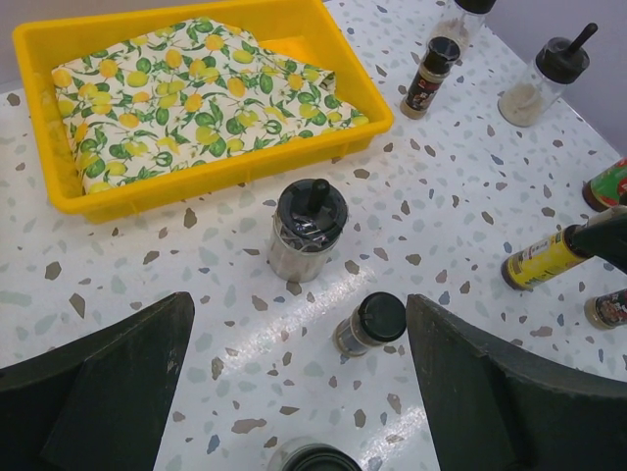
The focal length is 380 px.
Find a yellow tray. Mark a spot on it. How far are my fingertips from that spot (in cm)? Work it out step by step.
Where the fingertips would meet: pixel (298, 301), depth ≈ 14.8 cm
Yellow tray: pixel (299, 29), depth ≈ 56.3 cm
Forward = object depth - fingertip depth = 56.3 - 14.8 = 41.5 cm
Right of the fingertips ≈ -2.2 cm
Down from the fingertips ≈ -33.4 cm
Straight-line distance = sqrt(forward^2 + right^2 + down^2) = sqrt(41.5^2 + (-2.2)^2 + (-33.4)^2) = 53.3 cm
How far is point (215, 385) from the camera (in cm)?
35.8
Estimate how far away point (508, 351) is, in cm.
8.9
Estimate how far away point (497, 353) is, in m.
0.087
